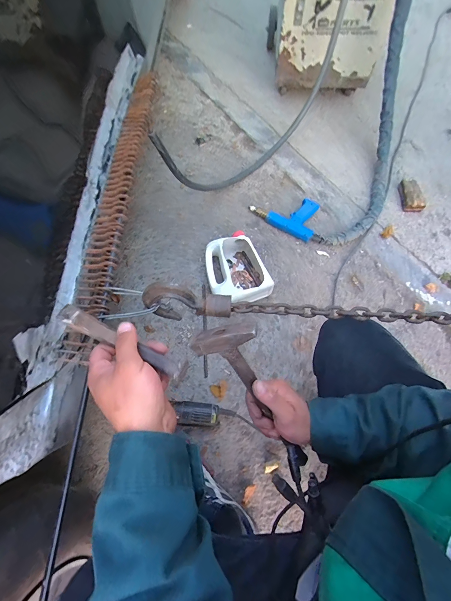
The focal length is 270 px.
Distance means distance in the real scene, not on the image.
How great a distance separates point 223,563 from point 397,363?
0.395 meters

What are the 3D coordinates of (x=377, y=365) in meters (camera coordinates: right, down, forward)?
(0.269, 0.116, 0.487)

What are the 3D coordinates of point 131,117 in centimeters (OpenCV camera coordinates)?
(-19.6, -38.3, 57.5)

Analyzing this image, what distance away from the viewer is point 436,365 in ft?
2.619

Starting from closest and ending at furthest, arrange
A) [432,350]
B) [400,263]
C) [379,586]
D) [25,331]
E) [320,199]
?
[379,586] < [25,331] < [432,350] < [400,263] < [320,199]

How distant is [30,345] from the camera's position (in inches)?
12.72

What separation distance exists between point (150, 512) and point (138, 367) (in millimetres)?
120

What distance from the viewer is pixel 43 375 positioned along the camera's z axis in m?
0.339

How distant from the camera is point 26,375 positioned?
12.43 inches

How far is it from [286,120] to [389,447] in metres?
1.304

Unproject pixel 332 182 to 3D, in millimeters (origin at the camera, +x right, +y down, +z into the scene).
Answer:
(414, -458, 1066)

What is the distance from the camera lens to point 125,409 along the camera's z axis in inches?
10.25

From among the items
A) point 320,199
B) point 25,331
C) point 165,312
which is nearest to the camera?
point 25,331

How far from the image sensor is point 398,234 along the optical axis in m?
0.955

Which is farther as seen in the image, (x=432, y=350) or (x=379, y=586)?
(x=432, y=350)

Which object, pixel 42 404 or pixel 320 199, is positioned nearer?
pixel 42 404

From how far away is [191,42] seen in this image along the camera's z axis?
1.495 m

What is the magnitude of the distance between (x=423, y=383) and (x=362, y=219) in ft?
2.242

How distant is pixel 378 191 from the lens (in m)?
0.975

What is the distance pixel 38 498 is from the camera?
14.78 inches

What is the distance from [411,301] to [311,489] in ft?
2.630

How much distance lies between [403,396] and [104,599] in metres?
0.387

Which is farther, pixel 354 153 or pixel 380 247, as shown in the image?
pixel 354 153
